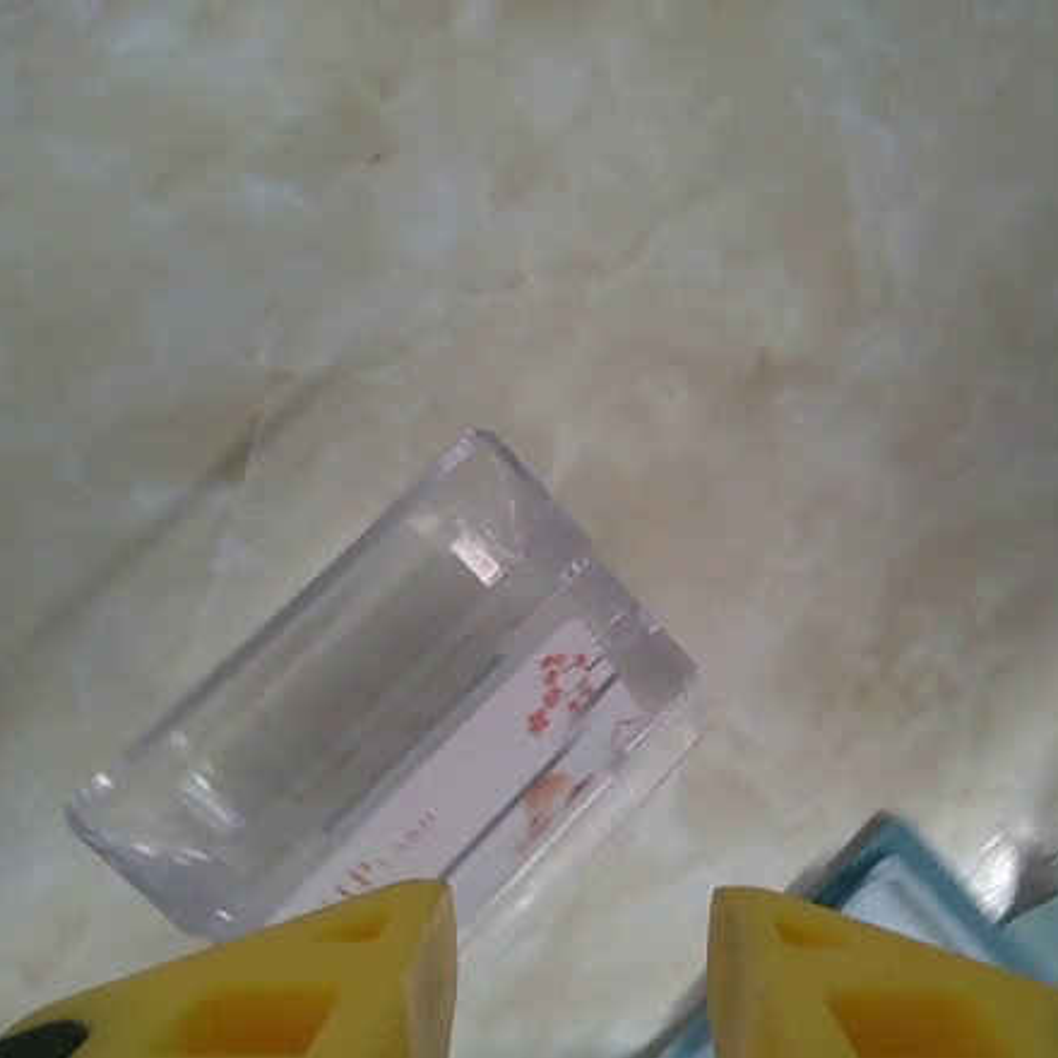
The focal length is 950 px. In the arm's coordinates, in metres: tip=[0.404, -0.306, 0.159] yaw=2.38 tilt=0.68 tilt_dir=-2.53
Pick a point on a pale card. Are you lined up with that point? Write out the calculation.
Pale card: at (484, 773)
Where the gripper would land if lowered vertically: (496, 849)
Offset right in the image: about -0.004 m
Offset up in the image: about 0.017 m
Image right, in the arm's axes = (cos(yaw), sin(yaw)) = (cos(2.38), sin(2.38)) = (-0.724, 0.690)
Image up, in the arm's axes = (-sin(yaw), cos(yaw)) = (-0.690, -0.724)
Move = offset right * image right + offset up * image up = -0.004 * (-0.724, 0.690) + 0.017 * (-0.690, -0.724) = (-0.009, -0.015) m
Goal = tip + move = (0.404, -0.306) + (-0.009, -0.015) = (0.395, -0.321) m
Distance to move = sqrt((-0.009)^2 + (-0.015)^2) = 0.017 m
Lined up (within 0.02 m)? 0.017 < 0.02, so yes
